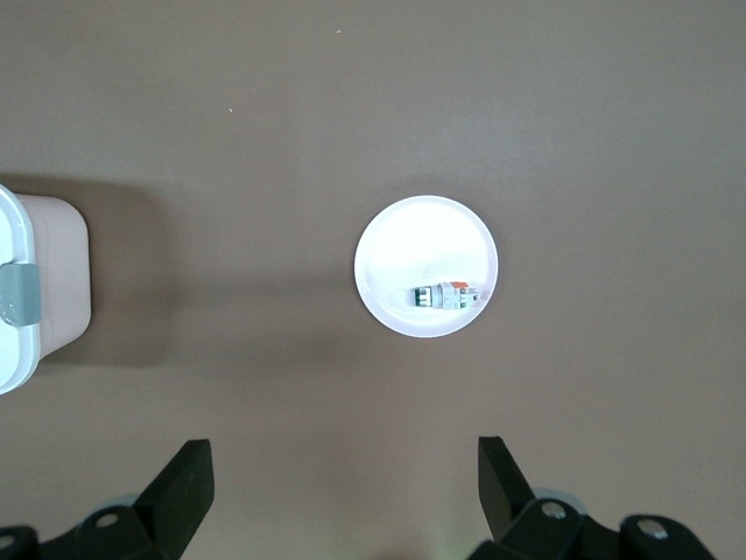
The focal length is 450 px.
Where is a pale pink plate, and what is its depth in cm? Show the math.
Position in the image: (402, 251)
Endpoints: (354, 266), (498, 266)
Apparent size = 498 - 354 = 144 px
Physical size ≈ 18.5 cm
Depth = focal length × physical size / apparent size = 450 × 18.5 / 144 = 57.8 cm
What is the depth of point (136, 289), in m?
0.618
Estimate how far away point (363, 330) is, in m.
0.617
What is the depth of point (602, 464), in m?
0.638
